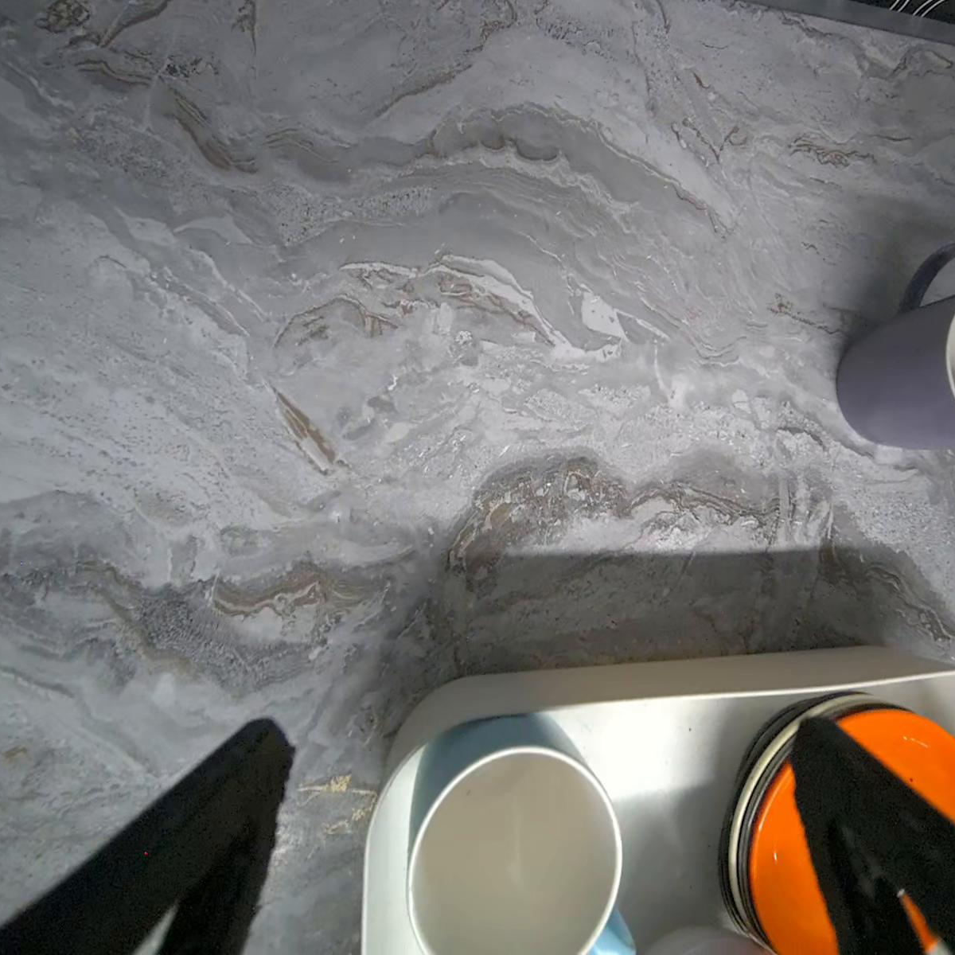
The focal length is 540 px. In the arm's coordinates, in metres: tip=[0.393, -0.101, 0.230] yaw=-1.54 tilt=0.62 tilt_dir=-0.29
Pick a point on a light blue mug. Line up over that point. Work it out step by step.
Light blue mug: pixel (516, 860)
Where the gripper would land: (453, 588)
Offset right in the picture ≈ 0.027 m
Offset up in the picture ≈ -0.112 m
Picture right, in the arm's axes = (cos(yaw), sin(yaw)) = (cos(-1.54), sin(-1.54)) = (0.031, -1.000)
Picture up, in the arm's axes = (-sin(yaw), cos(yaw)) = (1.000, 0.031)
Move = offset right × picture right + offset up × picture up = 0.027 × (0.031, -1.000) + (-0.112) × (1.000, 0.031) = (-0.111, -0.030) m
Goal = tip + move = (0.393, -0.101) + (-0.111, -0.030) = (0.282, -0.131) m
Distance to move = √((-0.111)² + (-0.030)²) = 0.115 m
Lined up to begin with (within 0.02 m)? 0.115 ≥ 0.02, so no
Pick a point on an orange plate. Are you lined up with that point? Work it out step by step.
Orange plate: pixel (902, 738)
Where the gripper would land: (453, 588)
Offset right in the picture ≈ 0.251 m
Offset up in the picture ≈ -0.081 m
Picture right, in the arm's axes = (cos(yaw), sin(yaw)) = (cos(-1.54), sin(-1.54)) = (0.031, -1.000)
Picture up, in the arm's axes = (-sin(yaw), cos(yaw)) = (1.000, 0.031)
Move = offset right × picture right + offset up × picture up = 0.251 × (0.031, -1.000) + (-0.081) × (1.000, 0.031) = (-0.073, -0.254) m
Goal = tip + move = (0.393, -0.101) + (-0.073, -0.254) = (0.320, -0.355) m
Distance to move = √((-0.073)² + (-0.254)²) = 0.264 m
Lined up (within 0.02 m)? 0.264 ≥ 0.02, so no
